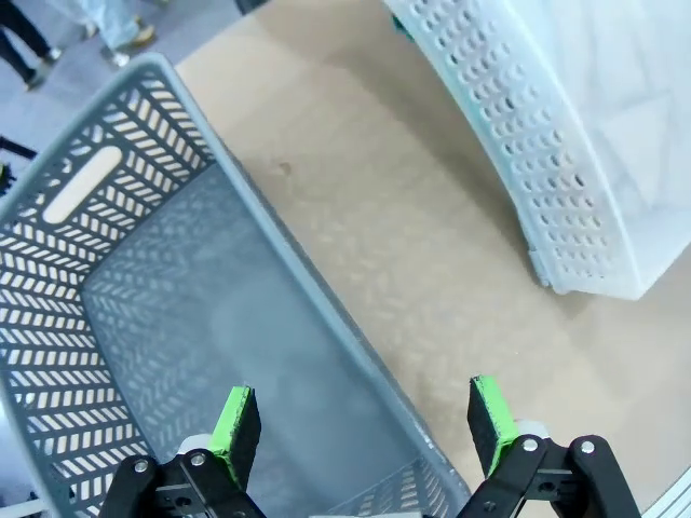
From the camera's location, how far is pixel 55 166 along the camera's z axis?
0.21 m

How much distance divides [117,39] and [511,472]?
2053 millimetres

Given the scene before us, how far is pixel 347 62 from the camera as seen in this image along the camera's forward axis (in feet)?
1.02

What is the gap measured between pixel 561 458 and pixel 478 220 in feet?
0.67

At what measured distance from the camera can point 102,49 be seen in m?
1.64

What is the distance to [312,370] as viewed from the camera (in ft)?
0.87

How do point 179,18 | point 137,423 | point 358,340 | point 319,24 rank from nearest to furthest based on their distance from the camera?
1. point 358,340
2. point 137,423
3. point 319,24
4. point 179,18

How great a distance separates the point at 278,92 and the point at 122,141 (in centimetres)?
14.3

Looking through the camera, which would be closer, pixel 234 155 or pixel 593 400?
pixel 593 400

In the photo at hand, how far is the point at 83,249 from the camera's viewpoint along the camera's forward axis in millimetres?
284

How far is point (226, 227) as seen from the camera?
0.966 ft

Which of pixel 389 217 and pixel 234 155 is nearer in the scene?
pixel 389 217

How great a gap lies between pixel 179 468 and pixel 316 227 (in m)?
0.22

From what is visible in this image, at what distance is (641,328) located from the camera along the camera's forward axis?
0.748 feet

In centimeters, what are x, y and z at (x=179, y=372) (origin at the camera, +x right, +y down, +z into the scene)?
(-12.9, 8.8, 28.1)

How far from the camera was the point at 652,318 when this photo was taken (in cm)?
22.7

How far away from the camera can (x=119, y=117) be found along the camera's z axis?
214 mm

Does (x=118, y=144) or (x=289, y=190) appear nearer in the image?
(x=118, y=144)

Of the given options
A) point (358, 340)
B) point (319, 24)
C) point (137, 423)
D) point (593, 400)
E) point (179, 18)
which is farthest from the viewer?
point (179, 18)

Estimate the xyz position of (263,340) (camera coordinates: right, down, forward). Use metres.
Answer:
(-0.058, 0.057, 0.274)

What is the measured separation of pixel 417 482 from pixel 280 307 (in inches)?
5.95

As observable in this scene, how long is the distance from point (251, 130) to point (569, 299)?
0.28m

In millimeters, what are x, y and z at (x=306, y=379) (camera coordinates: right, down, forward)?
(-27, 82, 264)
